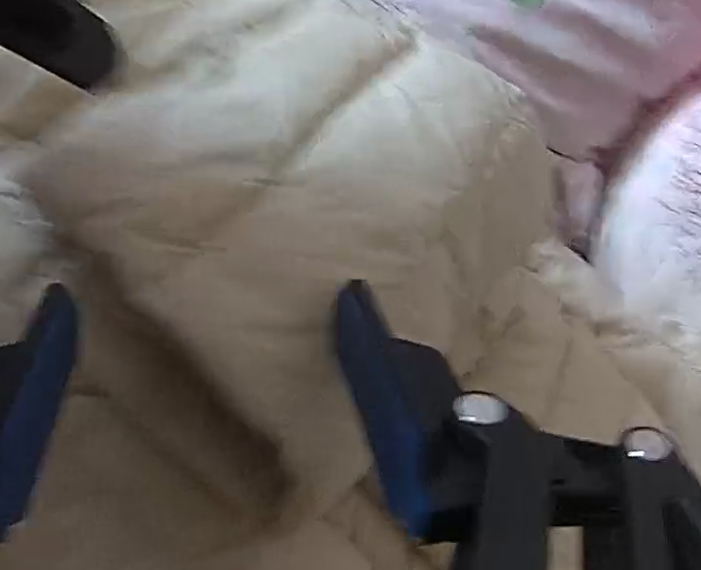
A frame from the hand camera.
Prompt: Is the spot at pixel <21, 219> farther from the camera than the spot at pixel <600, 129>?
[1] No
[2] Yes
Response: 1

Prompt: Please compute the straight-line distance between the spot at pixel <600, 129> and the spot at pixel <21, 219>.
[1] 70.8 centimetres
[2] 152.3 centimetres
[3] 32.9 centimetres
Response: 3

Prompt: Quick one: depth of the spot at pixel <511, 441>?
[1] 12.1 centimetres
[2] 8.2 centimetres
Response: 2

Prompt: Where along the depth axis is the spot at pixel <451, 22>, counting from the camera?
[1] 21.4 centimetres
[2] 30.2 centimetres
[3] 15.1 centimetres
Response: 2

Prompt: In this picture, how far from the camera is the spot at pixel <541, 359>?
[1] 46.2 centimetres
[2] 21.8 centimetres
Response: 2

Prompt: How far is the spot at pixel <684, 355> from where the picture was taken?
[1] 33.2 centimetres
[2] 16.2 centimetres
[3] 139.6 centimetres
[4] 68.1 centimetres
Response: 1

Prompt: Q: distance between the spot at pixel <541, 359> and the spot at pixel <451, 22>?
[1] 8.6 centimetres
[2] 18.9 centimetres
[3] 89.7 centimetres
[4] 41.1 centimetres
Response: 2

Prompt: camera to the spot at pixel <562, 405> distance pls
[1] 30.5 centimetres
[2] 21.5 centimetres
Response: 2

